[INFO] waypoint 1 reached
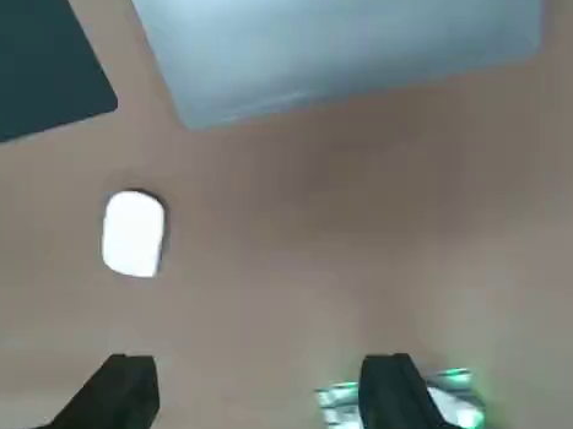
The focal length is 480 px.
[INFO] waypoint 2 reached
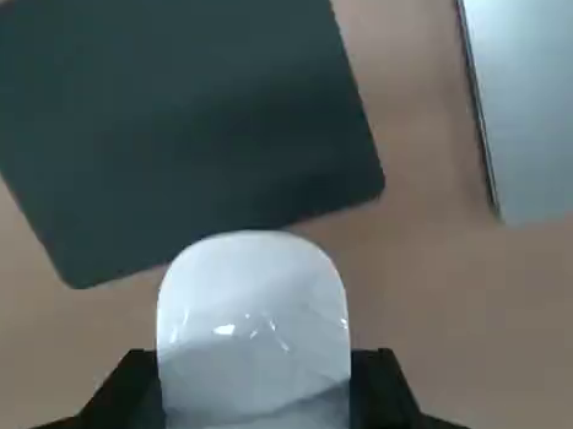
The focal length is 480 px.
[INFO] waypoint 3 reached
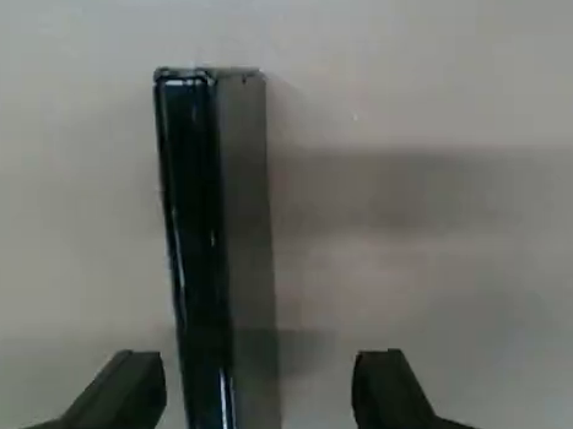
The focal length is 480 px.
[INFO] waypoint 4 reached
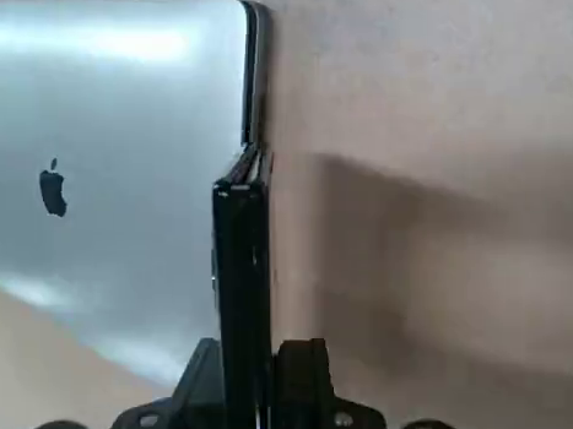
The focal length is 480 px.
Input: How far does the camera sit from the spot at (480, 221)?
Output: About 6.3 in
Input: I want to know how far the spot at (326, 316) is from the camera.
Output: About 8.0 in
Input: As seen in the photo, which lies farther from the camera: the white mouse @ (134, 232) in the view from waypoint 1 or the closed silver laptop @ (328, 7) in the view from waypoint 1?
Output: The white mouse
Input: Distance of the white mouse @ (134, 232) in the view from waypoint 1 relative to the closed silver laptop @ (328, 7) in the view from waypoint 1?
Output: About 11.3 in
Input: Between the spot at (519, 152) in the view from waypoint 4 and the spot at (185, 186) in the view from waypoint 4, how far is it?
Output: About 5.6 in
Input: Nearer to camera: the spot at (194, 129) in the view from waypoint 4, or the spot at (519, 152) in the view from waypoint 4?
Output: The spot at (519, 152) in the view from waypoint 4
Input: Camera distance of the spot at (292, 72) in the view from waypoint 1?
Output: About 15.5 in
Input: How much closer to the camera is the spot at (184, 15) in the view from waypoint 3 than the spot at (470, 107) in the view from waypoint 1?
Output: 10.0 in
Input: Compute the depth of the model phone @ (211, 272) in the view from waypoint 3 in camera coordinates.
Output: About 4.1 in
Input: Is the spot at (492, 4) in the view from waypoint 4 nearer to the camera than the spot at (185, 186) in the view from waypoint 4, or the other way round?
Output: The spot at (492, 4) in the view from waypoint 4
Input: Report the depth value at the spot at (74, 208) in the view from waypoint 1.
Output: About 19.7 in
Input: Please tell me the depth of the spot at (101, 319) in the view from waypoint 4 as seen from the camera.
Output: About 11.6 in
